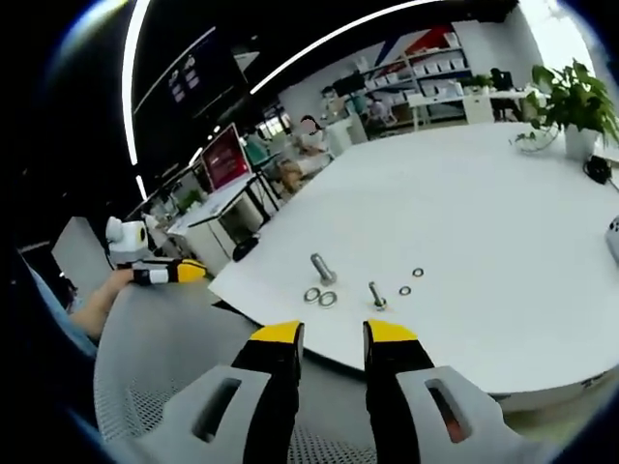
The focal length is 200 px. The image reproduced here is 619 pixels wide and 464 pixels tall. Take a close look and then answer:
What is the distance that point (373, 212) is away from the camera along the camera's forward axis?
52.5 centimetres

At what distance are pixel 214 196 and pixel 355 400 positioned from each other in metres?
1.03

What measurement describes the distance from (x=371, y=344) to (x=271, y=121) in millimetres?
5951

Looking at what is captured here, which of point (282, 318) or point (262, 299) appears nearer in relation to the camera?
point (282, 318)

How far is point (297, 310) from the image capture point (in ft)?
1.20

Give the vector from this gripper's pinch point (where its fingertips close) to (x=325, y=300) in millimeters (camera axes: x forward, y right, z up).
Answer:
(231, -9, -67)

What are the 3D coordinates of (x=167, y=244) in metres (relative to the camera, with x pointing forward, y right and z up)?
(3.282, -3.175, -0.228)

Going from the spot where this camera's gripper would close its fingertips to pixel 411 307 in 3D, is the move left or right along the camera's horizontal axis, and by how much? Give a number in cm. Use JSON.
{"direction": "right", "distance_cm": 11.8}

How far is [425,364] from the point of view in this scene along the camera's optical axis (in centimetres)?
6.1

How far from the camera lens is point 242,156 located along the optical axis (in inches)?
29.81

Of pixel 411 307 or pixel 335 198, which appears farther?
pixel 335 198

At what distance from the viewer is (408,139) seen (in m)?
0.94

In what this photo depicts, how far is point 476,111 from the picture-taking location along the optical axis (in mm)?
1855

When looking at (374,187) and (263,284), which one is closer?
(263,284)

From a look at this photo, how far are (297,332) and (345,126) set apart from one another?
430.5 cm

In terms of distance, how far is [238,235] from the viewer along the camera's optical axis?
103.73 inches

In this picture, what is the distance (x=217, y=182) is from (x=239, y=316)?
78.7 cm

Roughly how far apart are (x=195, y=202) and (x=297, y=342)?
384.2 centimetres

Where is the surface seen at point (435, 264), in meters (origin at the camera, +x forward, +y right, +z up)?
(0.309, 0.189, -0.053)

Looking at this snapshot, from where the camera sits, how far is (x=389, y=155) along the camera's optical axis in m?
0.85

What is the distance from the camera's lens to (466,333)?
195 mm

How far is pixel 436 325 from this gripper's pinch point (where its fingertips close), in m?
0.19

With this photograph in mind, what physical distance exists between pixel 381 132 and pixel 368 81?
79.87 inches

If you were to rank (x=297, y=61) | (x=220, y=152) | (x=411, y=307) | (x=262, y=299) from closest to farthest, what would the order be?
(x=411, y=307) → (x=262, y=299) → (x=220, y=152) → (x=297, y=61)

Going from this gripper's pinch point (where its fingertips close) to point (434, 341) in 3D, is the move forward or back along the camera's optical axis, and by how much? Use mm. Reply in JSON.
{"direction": "forward", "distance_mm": 83}

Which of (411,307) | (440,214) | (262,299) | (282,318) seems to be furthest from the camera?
(262,299)

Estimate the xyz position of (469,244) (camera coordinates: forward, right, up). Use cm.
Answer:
(30.1, 26.0, -2.0)
